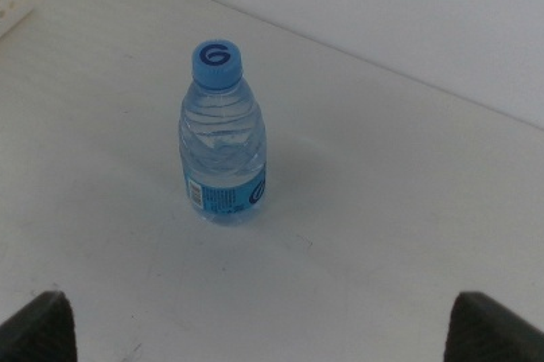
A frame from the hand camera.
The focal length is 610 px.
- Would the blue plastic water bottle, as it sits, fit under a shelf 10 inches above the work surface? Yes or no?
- Yes
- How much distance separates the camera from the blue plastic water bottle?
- 16.4 inches
